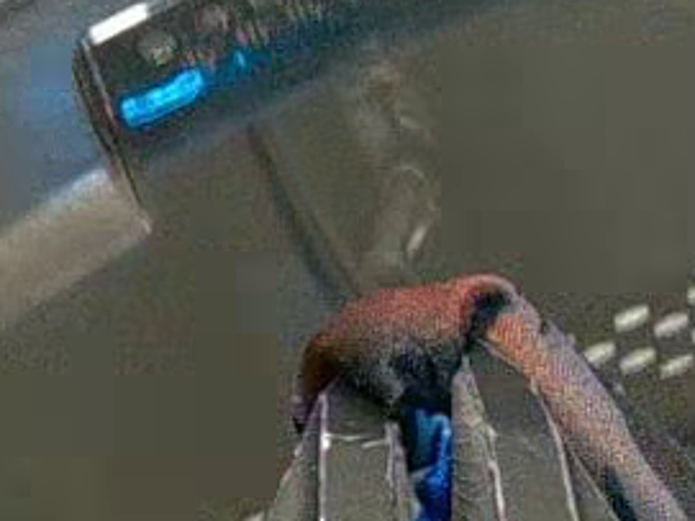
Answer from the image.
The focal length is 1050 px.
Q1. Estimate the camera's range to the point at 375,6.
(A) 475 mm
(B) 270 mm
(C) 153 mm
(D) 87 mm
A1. B

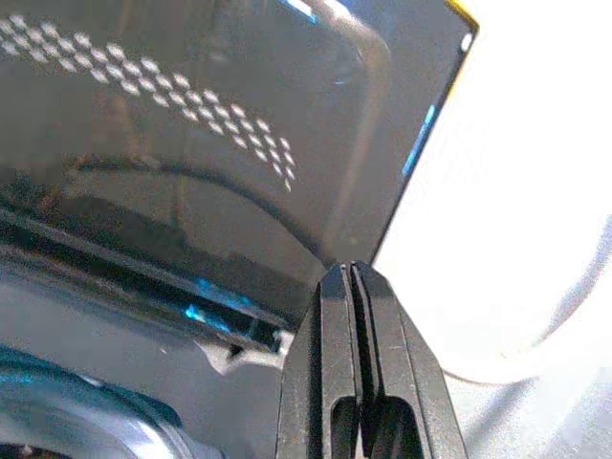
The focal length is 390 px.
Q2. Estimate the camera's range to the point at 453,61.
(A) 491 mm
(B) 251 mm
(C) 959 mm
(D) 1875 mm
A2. B

